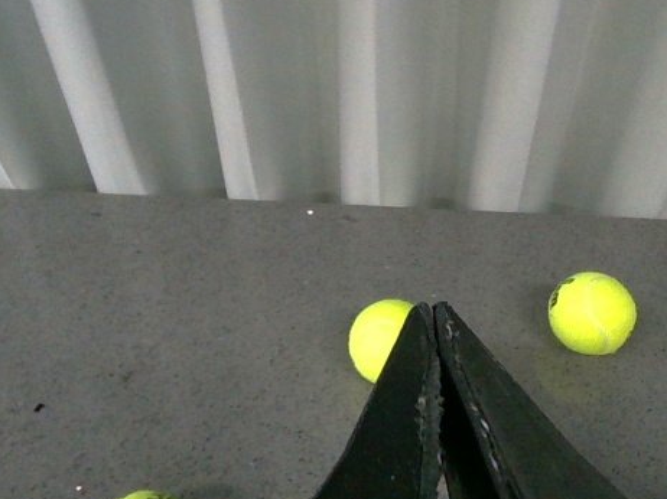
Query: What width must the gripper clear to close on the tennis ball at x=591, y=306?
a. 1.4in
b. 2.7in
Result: b
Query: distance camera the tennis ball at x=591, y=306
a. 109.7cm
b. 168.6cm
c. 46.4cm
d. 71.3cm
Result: c
